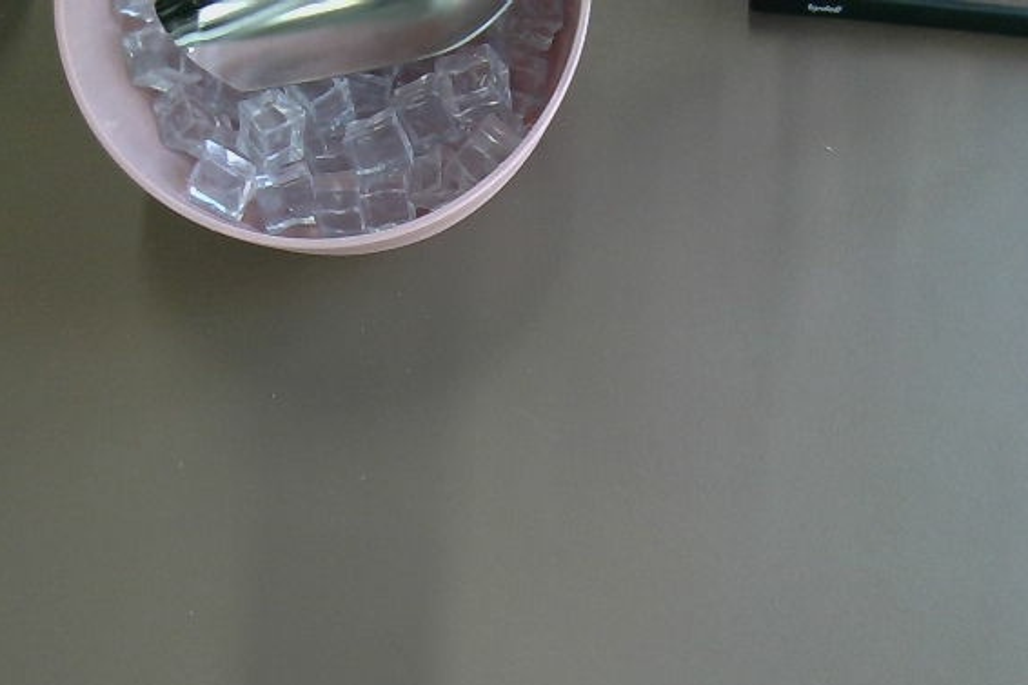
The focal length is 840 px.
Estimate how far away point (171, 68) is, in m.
0.346
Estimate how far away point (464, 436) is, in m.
0.393
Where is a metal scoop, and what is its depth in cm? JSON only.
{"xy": [329, 33], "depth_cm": 32.2}
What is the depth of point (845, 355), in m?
0.394
